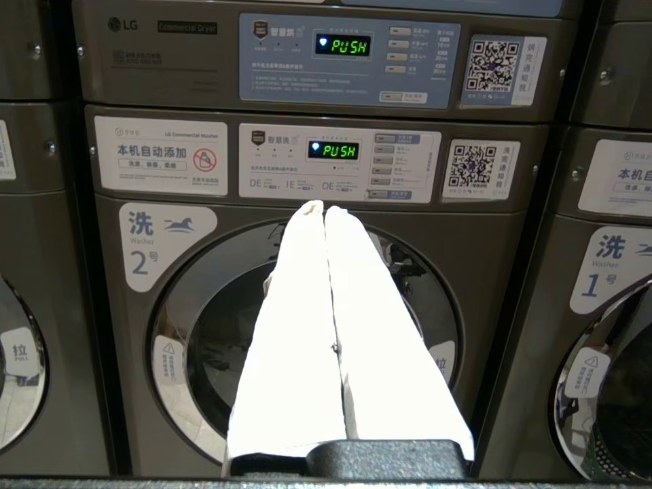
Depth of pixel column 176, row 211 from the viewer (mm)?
It's roughly 648 millimeters from the lens.
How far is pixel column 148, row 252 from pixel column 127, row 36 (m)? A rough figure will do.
The distance is about 0.30 meters.
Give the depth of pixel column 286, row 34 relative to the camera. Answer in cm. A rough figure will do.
56 centimeters from the camera.
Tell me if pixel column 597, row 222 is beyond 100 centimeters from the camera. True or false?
false
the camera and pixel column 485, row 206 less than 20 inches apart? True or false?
false
